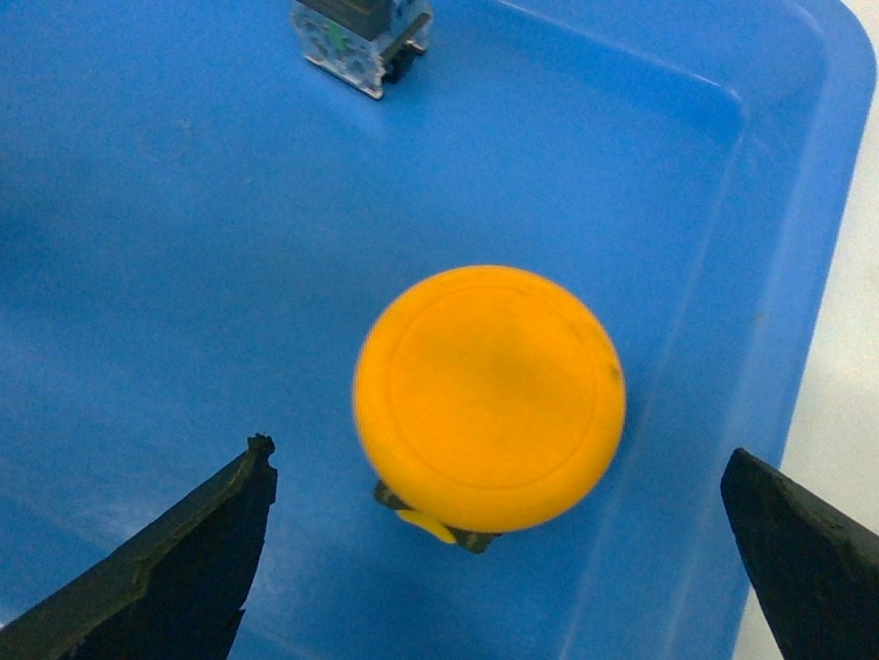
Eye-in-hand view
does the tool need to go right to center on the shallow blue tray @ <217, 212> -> no
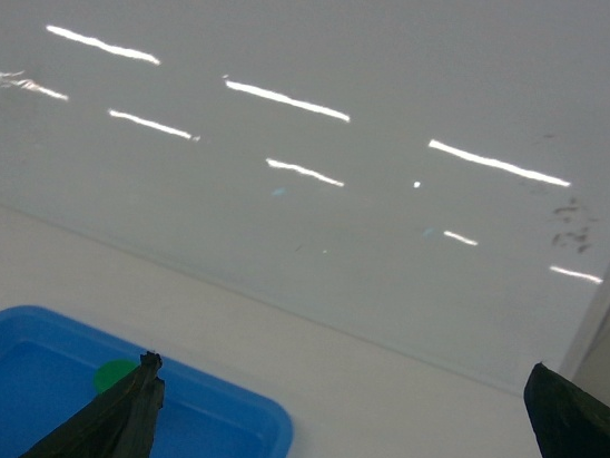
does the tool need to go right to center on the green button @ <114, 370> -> no
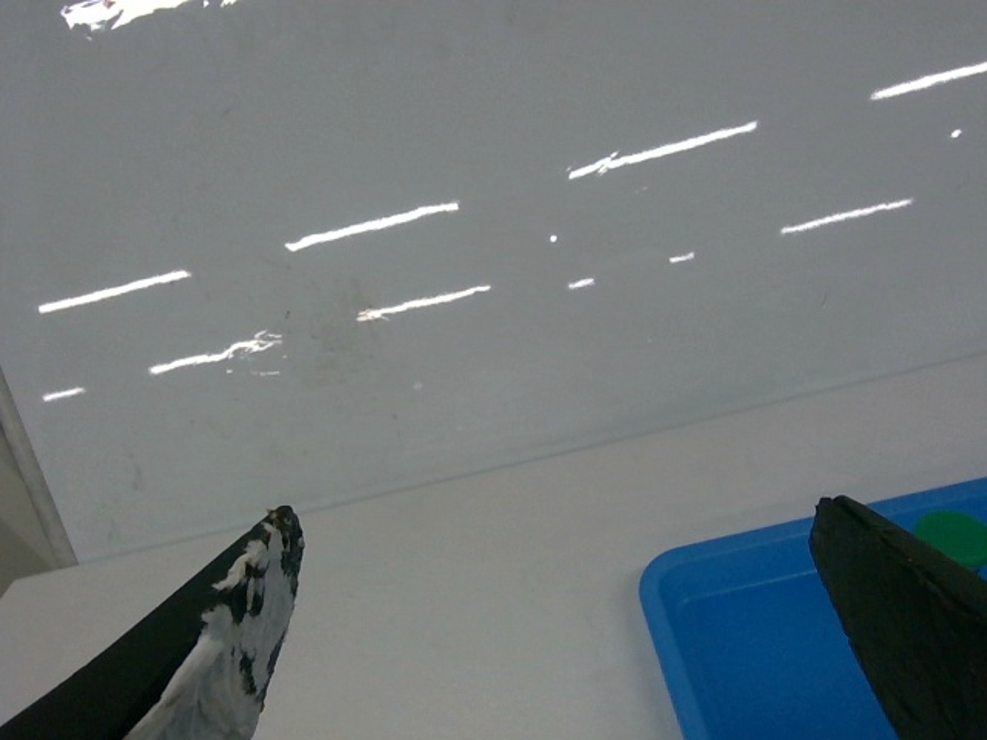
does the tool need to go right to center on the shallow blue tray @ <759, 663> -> yes
